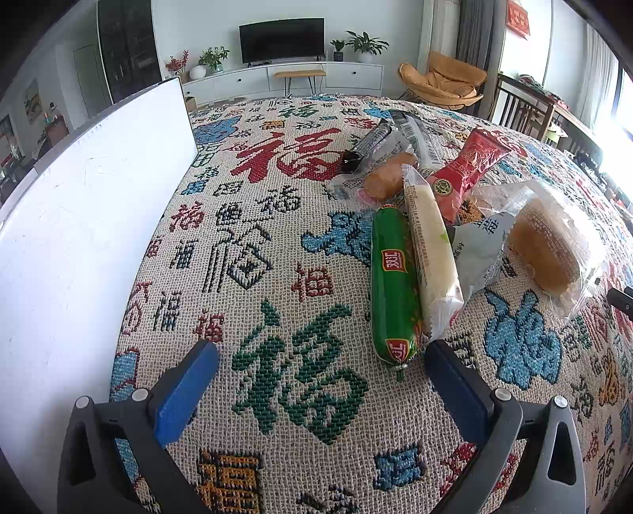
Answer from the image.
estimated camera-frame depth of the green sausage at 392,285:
4.2 inches
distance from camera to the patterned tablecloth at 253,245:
5.8 inches
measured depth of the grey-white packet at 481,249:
4.2 inches
